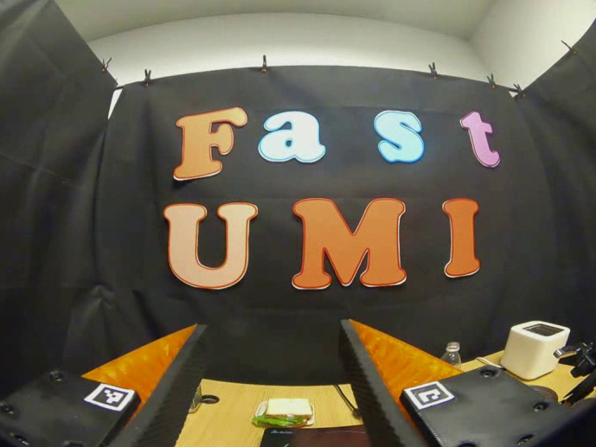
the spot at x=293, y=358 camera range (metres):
0.78
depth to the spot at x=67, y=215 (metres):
0.60
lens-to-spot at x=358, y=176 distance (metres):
0.82
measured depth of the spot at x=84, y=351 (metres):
0.55
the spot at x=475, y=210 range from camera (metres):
0.80
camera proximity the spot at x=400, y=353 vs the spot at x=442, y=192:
spot at x=400, y=353
